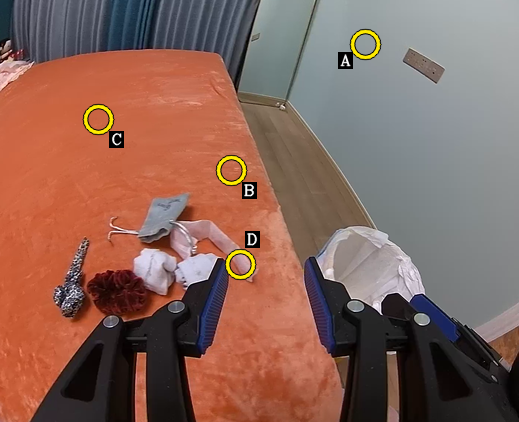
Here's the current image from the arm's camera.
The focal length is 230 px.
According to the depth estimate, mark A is 40.1 in from the camera.
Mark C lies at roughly 18.9 in from the camera.
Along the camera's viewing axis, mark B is 18.7 in out.
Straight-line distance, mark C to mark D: 22.0 in.
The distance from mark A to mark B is 51.1 in.
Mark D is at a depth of 12.5 in.
